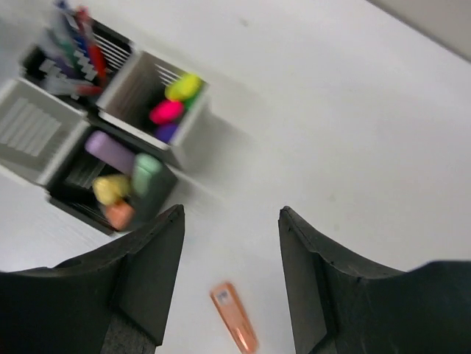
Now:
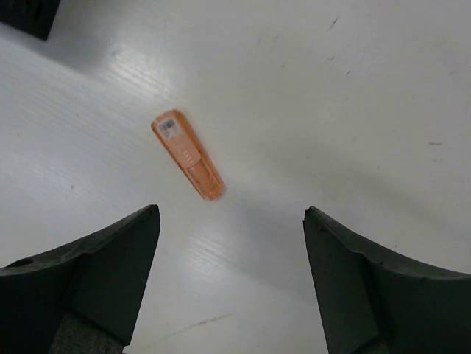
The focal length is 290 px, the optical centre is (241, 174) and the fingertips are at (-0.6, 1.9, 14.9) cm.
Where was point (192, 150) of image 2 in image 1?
[238, 315]
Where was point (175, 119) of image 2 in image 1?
[227, 291]
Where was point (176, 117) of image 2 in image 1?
[228, 289]
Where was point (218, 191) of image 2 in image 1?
[253, 348]
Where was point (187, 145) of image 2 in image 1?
[234, 311]
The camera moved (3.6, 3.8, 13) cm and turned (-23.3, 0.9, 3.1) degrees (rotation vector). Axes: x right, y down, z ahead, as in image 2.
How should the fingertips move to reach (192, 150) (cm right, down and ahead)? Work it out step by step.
In image 1: (238, 315)
Lens distortion: small
Corrected for the turn = (238, 315) rotated by (23.3, -0.9, -3.1) degrees = (238, 187)
Shift in x = 238 - 192 = 46 px
Pixels from centre = 238 - 241 = -3 px
Depth = (focal length * move right - pixels from centre * move ahead) / shift = (290 * 3.6 - (-3) * 13) / 46 = (1044 - (-39)) / 46 = 1083 / 46 = 23.5 cm
Right of the camera = (x - centre x) * depth / focal length = (192 - 241) * 23.5 / 290 = -4.0 cm
Down from the camera = (y - centre y) * depth / focal length = (150 - 174) * 23.5 / 290 = -1.9 cm
From the fingertips = (right, down, depth) - fingertips = (-4.0, -1.9, 23.5) - (-0.6, 1.9, 14.9) = (-3.4, -3.8, 8.6) cm
Between the fingers? no
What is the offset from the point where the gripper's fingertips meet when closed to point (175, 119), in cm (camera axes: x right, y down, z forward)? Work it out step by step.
In image 1: (227, 291)
Lens distortion: small
Corrected for the turn = (227, 291) rotated by (23.3, -0.9, -3.1) degrees = (226, 168)
Shift in x = 226 - 175 = 51 px
Pixels from centre = 226 - 241 = -15 px
Depth = (focal length * move right - pixels from centre * move ahead) / shift = (290 * 3.6 - (-15) * 13) / 51 = (1044 - (-195)) / 51 = 1239 / 51 = 24.3 cm
Right of the camera = (x - centre x) * depth / focal length = (175 - 241) * 24.3 / 290 = -5.5 cm
Down from the camera = (y - centre y) * depth / focal length = (119 - 174) * 24.3 / 290 = -4.6 cm
From the fingertips = (right, down, depth) - fingertips = (-5.5, -4.6, 24.3) - (-0.6, 1.9, 14.9) = (-4.9, -6.5, 9.4) cm
Between the fingers? no
